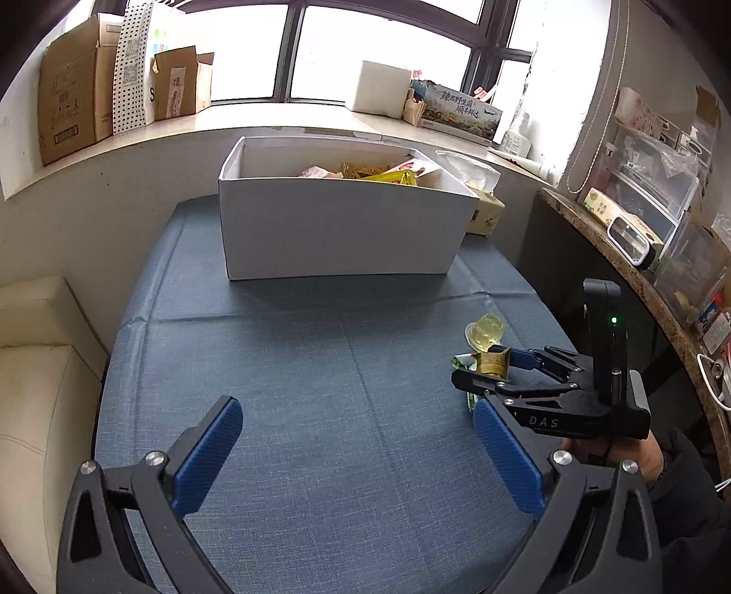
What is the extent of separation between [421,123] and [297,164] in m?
0.53

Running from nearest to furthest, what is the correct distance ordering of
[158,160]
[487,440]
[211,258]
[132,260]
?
[487,440]
[211,258]
[158,160]
[132,260]

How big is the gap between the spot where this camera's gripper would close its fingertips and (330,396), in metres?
0.10

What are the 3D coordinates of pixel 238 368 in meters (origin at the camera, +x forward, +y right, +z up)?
(0.224, -0.105, -0.044)

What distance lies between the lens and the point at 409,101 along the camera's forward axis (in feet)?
2.14

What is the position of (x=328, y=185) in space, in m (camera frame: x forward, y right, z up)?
(0.242, -0.031, 0.123)

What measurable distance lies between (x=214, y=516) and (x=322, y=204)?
280 millimetres

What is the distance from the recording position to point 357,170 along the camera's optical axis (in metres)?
0.42

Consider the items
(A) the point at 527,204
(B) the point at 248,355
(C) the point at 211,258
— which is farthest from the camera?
(A) the point at 527,204

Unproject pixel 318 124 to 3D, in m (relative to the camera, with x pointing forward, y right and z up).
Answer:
(0.422, -0.077, 0.351)

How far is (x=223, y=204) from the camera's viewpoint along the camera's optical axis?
0.23 m

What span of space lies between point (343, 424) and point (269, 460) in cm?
6.5

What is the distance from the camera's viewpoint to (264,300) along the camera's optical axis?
0.28 metres

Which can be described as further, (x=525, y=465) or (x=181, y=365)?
(x=181, y=365)

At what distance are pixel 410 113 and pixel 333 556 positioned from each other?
94.0 cm

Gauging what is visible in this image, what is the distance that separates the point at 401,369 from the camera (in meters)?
0.26

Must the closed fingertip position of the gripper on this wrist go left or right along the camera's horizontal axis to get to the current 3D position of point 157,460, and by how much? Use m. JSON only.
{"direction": "left", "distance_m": 0.061}

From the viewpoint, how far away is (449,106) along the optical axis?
647mm

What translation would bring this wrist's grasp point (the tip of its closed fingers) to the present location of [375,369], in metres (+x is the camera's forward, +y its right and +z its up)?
(0.120, 0.013, -0.013)

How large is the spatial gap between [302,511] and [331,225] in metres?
0.26

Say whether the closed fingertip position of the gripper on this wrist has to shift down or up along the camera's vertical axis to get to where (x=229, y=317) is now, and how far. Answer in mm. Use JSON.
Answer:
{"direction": "up", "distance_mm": 34}

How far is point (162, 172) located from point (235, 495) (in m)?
0.51

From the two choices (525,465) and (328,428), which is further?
(328,428)

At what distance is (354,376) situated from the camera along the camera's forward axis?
0.794 ft

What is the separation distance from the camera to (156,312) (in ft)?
0.79

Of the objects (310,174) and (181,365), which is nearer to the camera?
(181,365)

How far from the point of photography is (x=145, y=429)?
0.533 ft
